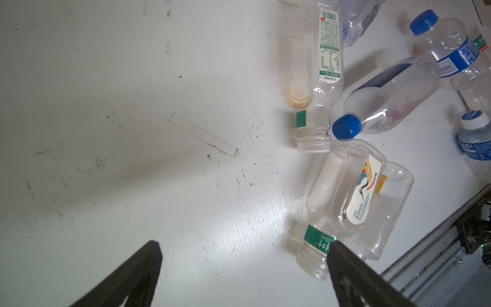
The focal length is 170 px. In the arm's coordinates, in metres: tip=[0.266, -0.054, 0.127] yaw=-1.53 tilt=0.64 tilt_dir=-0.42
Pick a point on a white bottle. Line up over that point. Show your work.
White bottle: at (384, 100)
Where the gripper would land: (214, 207)
Error right in the image ≈ 0.201 m
Error up in the image ≈ 0.122 m
Image right, in the arm's axes = (cos(yaw), sin(yaw)) = (cos(-1.53), sin(-1.53)) = (0.041, -0.999)
Image up, in the arm's axes = (-sin(yaw), cos(yaw)) = (0.999, 0.041)
Move = error right × image right + error up × image up = 0.201 × (0.041, -0.999) + 0.122 × (0.999, 0.041) = (0.130, -0.196) m
New position = tip + move = (0.266, -0.054) + (0.130, -0.196) = (0.396, -0.250) m
Length of the move = √(0.130² + (-0.196)²) = 0.235 m
Lined up before the move (within 0.02 m)? 0.235 ≥ 0.02, so no
